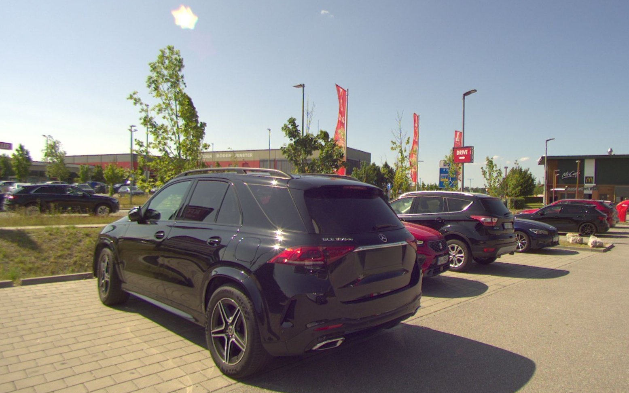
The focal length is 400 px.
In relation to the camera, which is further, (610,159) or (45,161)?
(610,159)

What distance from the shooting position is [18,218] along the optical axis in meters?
16.4

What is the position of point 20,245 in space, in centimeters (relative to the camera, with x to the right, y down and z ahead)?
(-858, 139, 1214)

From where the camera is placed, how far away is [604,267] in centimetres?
894

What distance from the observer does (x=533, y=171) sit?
6413 cm

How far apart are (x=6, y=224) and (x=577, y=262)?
19378 millimetres

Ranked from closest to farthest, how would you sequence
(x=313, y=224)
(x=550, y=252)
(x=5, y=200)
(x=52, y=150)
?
(x=313, y=224)
(x=550, y=252)
(x=5, y=200)
(x=52, y=150)

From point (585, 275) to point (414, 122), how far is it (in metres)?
16.5

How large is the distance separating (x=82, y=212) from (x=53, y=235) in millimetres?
5767

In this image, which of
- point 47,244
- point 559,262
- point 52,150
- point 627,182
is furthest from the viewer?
point 627,182

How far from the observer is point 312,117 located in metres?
15.9

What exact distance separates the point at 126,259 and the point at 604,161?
87811 mm

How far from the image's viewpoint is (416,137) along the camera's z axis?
2414 cm

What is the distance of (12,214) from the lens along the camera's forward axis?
17.3 metres

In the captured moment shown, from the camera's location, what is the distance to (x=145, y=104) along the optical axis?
1228 cm

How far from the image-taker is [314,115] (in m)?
16.0

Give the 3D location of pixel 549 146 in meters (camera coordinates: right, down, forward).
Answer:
(17.65, -3.61, 29.38)

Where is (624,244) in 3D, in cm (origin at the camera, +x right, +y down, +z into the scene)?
(1127, 165, 1411)

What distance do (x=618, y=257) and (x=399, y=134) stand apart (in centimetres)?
1220

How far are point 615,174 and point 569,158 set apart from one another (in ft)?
25.9

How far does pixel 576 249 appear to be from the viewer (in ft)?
41.5

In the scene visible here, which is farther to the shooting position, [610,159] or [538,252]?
[610,159]

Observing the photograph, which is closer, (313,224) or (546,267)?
(313,224)
